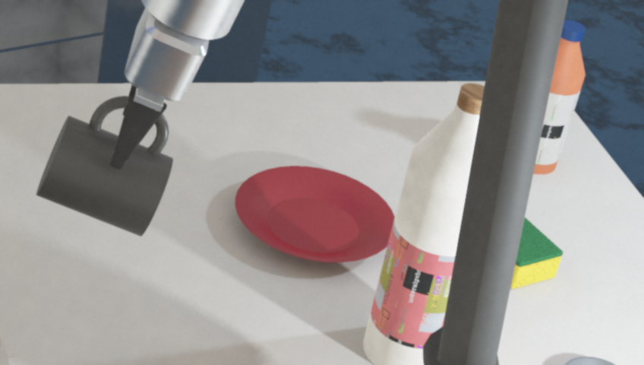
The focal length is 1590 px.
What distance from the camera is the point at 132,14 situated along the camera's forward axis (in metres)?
3.202

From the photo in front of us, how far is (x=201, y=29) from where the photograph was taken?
45.97 inches

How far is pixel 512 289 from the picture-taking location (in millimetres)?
1747

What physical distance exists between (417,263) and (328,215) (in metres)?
0.294

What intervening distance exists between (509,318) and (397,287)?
0.694 feet

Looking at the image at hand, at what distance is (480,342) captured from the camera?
135.7cm

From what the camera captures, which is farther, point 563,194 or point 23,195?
point 563,194

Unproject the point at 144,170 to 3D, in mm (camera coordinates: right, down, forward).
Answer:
(-141, -9, 1261)

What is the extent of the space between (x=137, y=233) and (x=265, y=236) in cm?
44.5

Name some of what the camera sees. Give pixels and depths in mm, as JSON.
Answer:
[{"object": "bottle", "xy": [424, 238], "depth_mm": 1497}, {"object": "mug", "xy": [101, 183], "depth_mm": 1251}]

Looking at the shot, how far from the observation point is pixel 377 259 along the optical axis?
5.729 feet

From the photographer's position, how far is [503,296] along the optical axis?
1.338 metres

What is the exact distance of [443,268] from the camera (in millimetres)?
1511

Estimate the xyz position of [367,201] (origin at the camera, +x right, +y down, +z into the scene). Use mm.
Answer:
(52, 22, 1810)

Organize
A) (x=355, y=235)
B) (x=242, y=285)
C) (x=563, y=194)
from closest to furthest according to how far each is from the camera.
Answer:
(x=242, y=285)
(x=355, y=235)
(x=563, y=194)

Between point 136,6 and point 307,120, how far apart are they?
1.307 meters

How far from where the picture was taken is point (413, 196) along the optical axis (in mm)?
1489

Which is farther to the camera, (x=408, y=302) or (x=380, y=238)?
(x=380, y=238)
